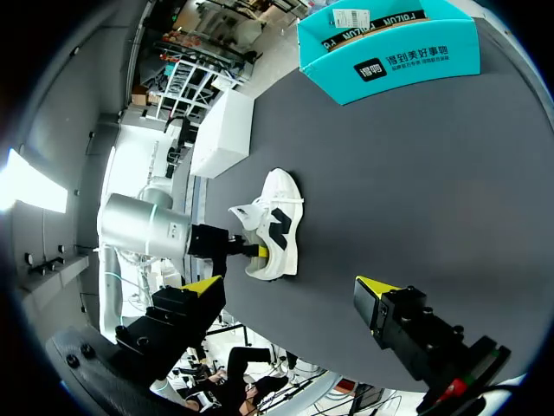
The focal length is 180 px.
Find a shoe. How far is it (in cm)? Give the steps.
Location: (273, 214)
Endpoints: (262, 189), (284, 273)
Size in the image = √((284 - 262)² + (273 - 189)²) = 87 px
Physical size ≈ 22.6 cm
Depth = focal length · physical size / size in the image = 180 · 22.6 / 87 = 46.8 cm
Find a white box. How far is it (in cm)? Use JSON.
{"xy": [222, 145], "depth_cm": 59.2}
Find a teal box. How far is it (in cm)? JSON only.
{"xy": [335, 68], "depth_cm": 27.0}
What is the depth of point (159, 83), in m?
2.292
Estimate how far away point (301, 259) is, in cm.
45.1
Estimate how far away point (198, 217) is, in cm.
108.3
